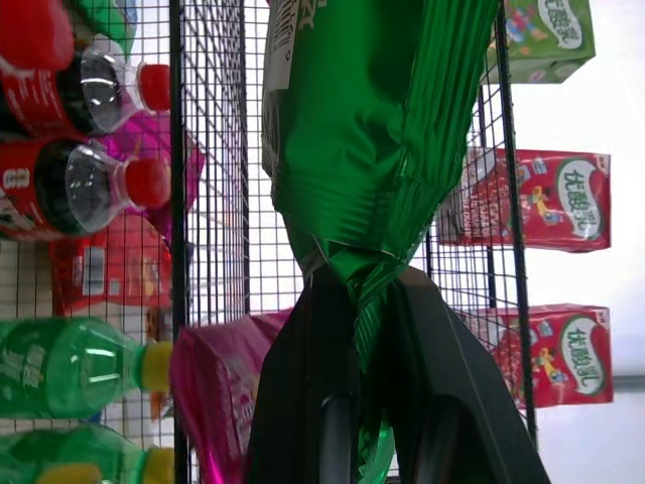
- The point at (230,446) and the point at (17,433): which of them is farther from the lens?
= point at (17,433)
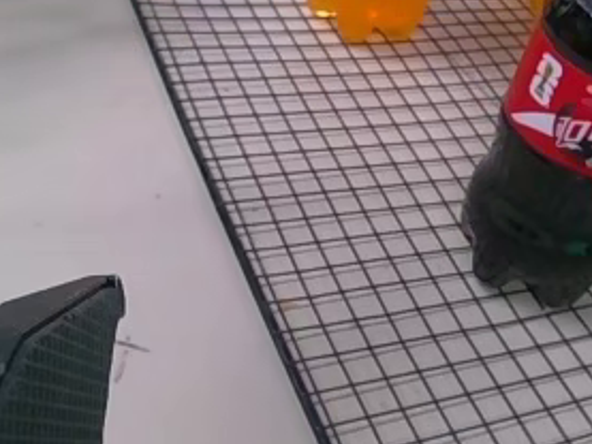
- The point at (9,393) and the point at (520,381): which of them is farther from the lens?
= point at (520,381)
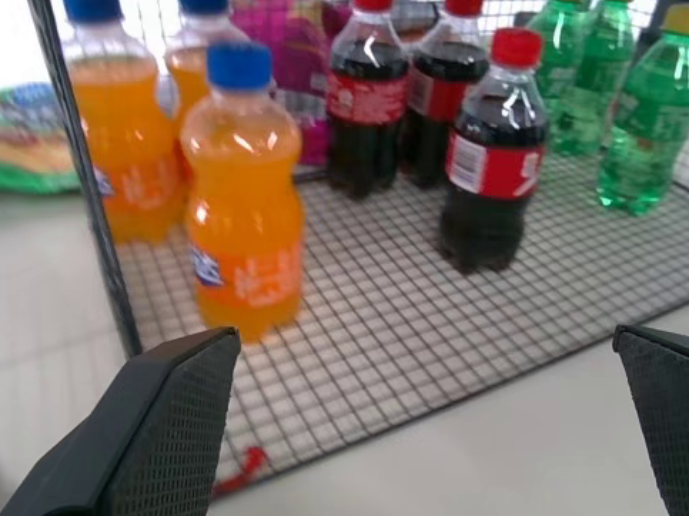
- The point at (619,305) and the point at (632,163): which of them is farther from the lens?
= point at (632,163)
